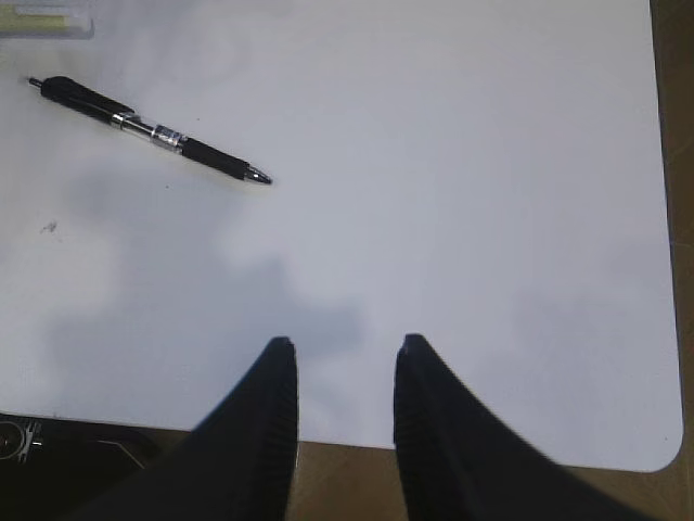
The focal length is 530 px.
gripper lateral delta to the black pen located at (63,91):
left 15 cm
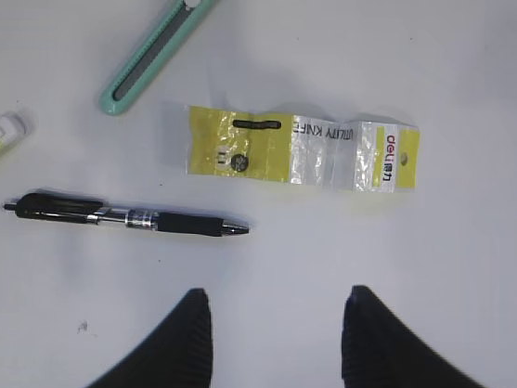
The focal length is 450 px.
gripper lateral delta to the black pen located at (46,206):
left 13 cm
